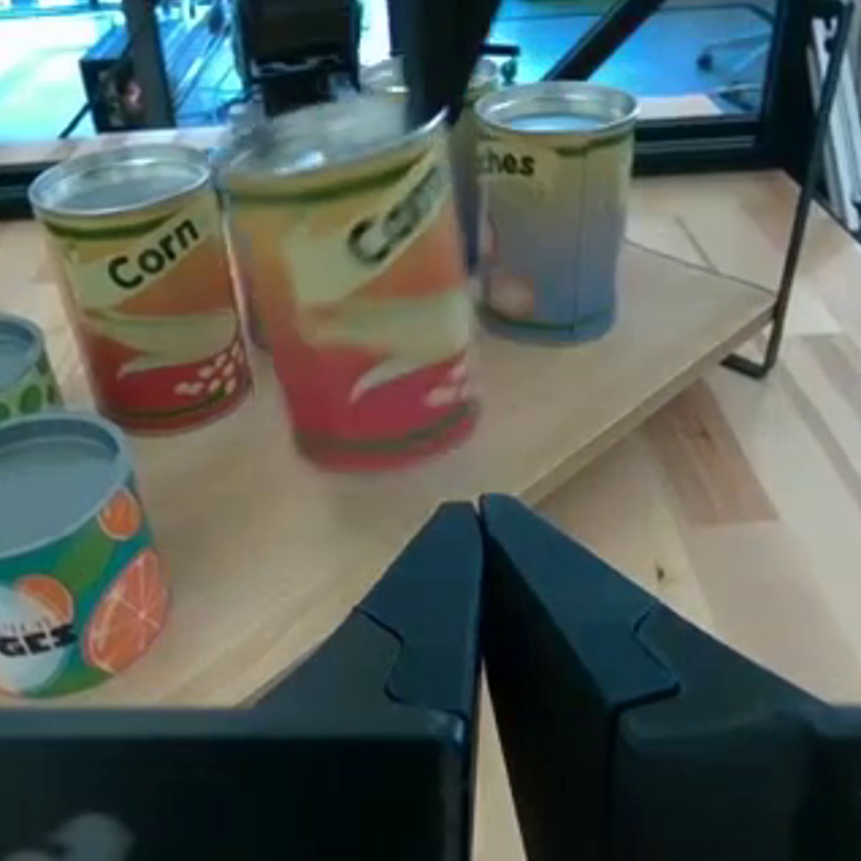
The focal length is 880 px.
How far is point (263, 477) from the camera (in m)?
0.330
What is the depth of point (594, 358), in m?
0.383
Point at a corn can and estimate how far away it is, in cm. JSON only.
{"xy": [144, 293], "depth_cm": 32.0}
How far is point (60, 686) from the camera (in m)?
0.254
